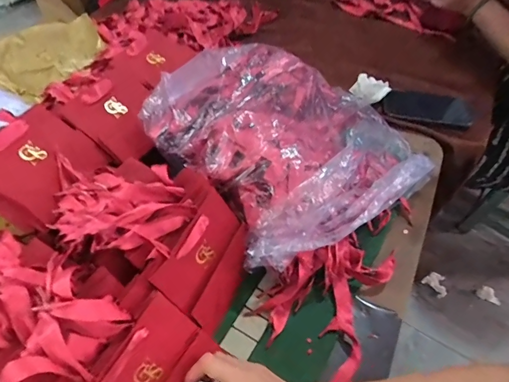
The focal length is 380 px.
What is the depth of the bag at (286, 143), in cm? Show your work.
Opposite edges: (203, 51), (343, 239)
Real span: about 36.4 cm
Span in pixels = sqrt((343 - 203)^2 + (239 - 51)^2) = 234 px
Depth = focal length * real span / span in pixels = 380 * 36.4 / 234 = 59.1 cm
